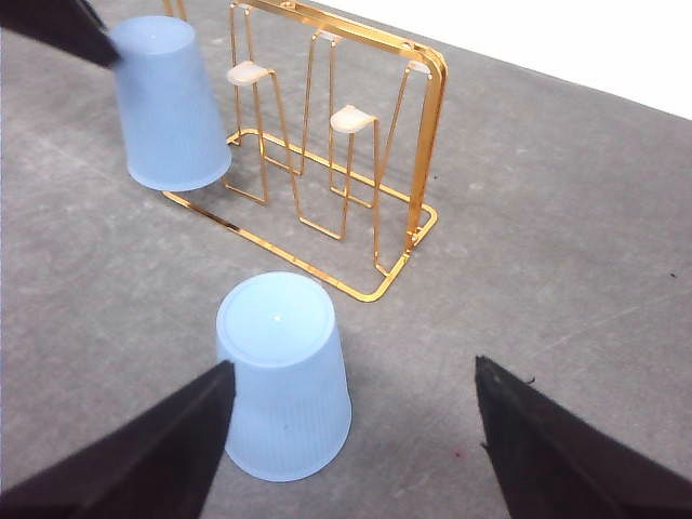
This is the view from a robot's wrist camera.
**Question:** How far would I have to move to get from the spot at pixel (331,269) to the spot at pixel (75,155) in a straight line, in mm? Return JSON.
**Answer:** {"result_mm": 287}

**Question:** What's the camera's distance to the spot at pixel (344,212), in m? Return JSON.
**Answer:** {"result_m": 0.393}

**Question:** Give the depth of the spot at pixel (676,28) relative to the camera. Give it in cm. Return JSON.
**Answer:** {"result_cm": 55.1}

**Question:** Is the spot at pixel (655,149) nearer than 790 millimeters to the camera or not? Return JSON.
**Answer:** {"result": true}

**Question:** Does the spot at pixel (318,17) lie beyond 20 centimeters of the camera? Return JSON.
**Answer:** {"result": true}

